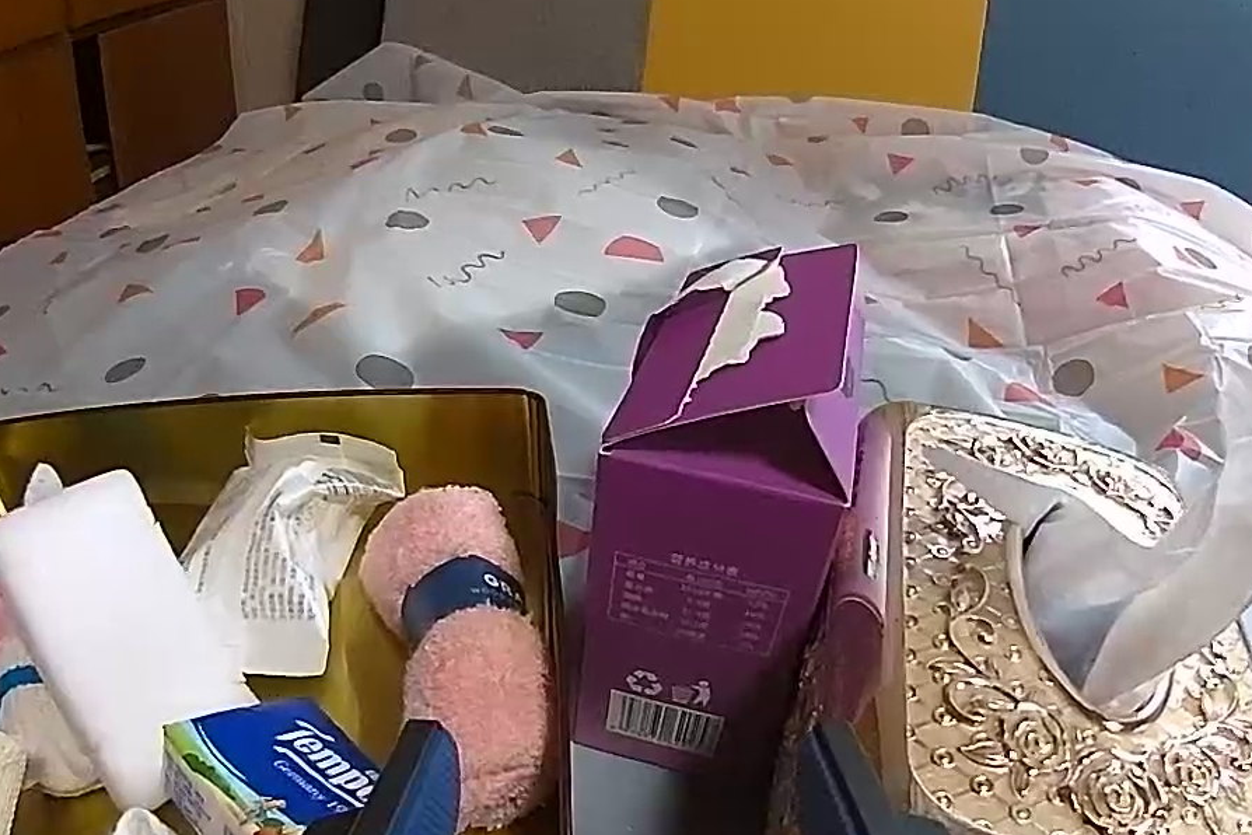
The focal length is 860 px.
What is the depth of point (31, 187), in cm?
99.9
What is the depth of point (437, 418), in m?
0.335
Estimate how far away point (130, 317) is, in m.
0.486
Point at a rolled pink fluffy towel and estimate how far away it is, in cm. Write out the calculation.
Location: (468, 650)
Endpoints: (402, 679), (541, 634)
Size in the image = √((541 − 402)² + (679 − 634)²) = 146 px
Physical size ≈ 4.1 cm
Distance = focal length × physical size ÷ size in the image = 860 × 4.1 ÷ 146 = 24.2 cm
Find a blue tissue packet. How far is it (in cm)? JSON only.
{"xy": [265, 772], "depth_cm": 20.4}
